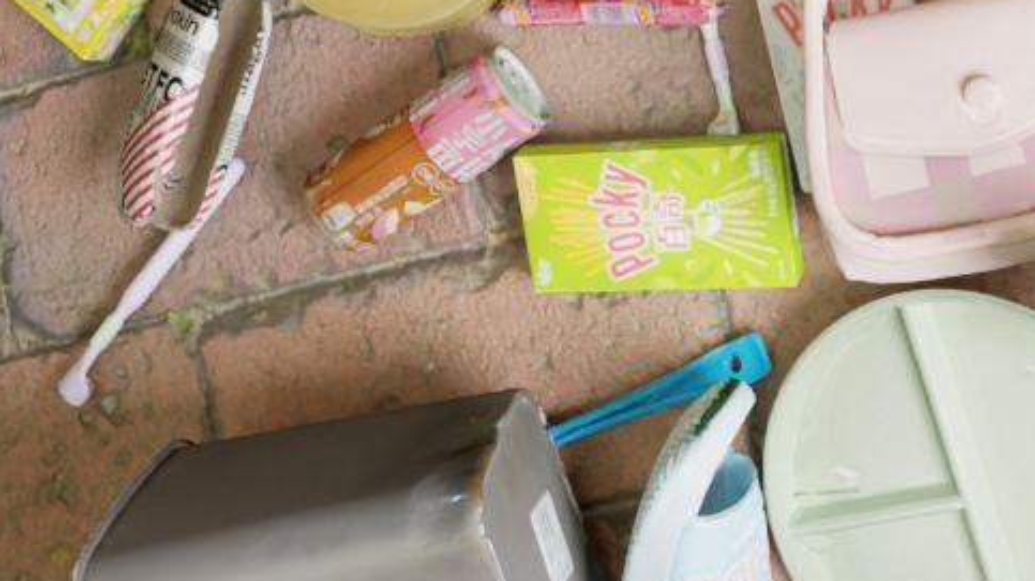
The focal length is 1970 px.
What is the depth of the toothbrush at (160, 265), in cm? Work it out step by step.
Edges: (234, 159), (65, 403)
Real size across the line of sight ≈ 18.5 cm
Apparent size = √((234 - 65)² + (403 - 159)²) = 297 px
Distance = focal length · real size / apparent size = 1970 · 18.5 / 297 = 122.7 cm
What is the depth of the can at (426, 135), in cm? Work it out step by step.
Edges: (319, 227), (536, 78)
Real size across the line of sight ≈ 15.4 cm
Apparent size = √((536 - 319)² + (227 - 78)²) = 263 px
Distance = focal length · real size / apparent size = 1970 · 15.4 / 263 = 115.4 cm
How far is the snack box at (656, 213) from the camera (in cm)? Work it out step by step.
Edges: (520, 224), (797, 209)
Real size across the line of sight ≈ 15.7 cm
Apparent size = √((797 - 520)² + (224 - 209)²) = 277 px
Distance = focal length · real size / apparent size = 1970 · 15.7 / 277 = 111.7 cm
